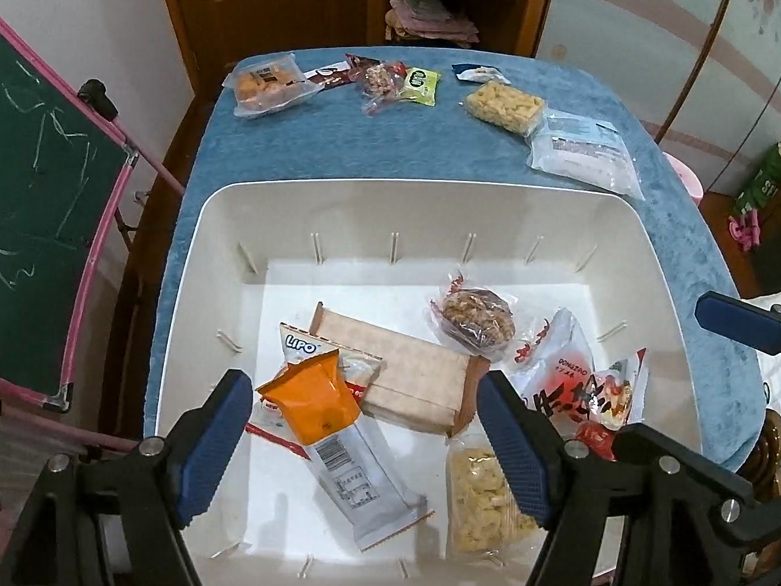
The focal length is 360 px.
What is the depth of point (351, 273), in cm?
28.5
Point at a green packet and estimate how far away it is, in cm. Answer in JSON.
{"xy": [421, 85], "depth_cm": 39.9}
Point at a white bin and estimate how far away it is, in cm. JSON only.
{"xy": [421, 195], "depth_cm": 22.8}
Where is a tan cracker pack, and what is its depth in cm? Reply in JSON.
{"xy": [403, 374], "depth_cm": 23.1}
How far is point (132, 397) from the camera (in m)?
0.882
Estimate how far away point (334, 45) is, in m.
1.355
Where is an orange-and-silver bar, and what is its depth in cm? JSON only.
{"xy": [331, 426], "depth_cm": 18.9}
